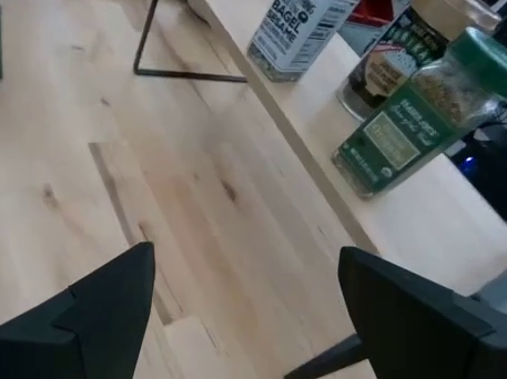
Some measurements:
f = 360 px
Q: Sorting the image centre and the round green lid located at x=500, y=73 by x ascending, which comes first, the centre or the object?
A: the centre
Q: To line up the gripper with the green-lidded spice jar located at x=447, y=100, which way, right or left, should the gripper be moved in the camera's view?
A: right
